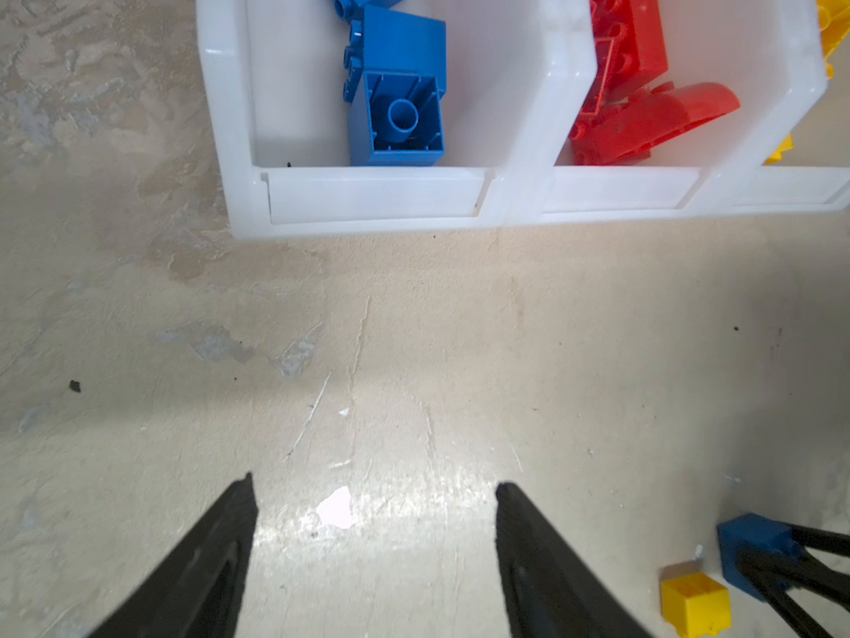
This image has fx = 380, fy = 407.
With the picture turned half a revolution, where would the gripper lie relative to the yellow lego near (696, 604), right or left? right
The arm sets a ruler down so it separates the yellow lego near (696, 604) from the blue lego near (393, 117). Which side of the ruler is the yellow lego near (696, 604) on in the image, right or left? right
In a selfie-style mirrored version of this photo, is the red lego near (625, 10) on the right side? no
Does moving the red lego near (625, 10) a short way to the left in the image take it farther from the blue lego near (393, 117)? no
